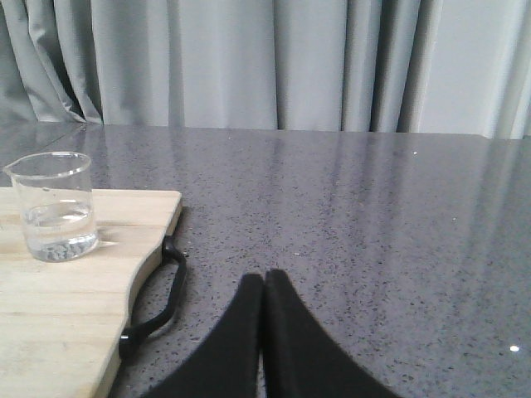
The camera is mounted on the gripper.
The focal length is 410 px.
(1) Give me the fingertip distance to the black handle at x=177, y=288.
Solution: 0.149 meters
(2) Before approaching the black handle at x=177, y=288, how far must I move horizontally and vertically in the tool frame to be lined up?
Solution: left: 0.055 meters / down: 0.075 meters
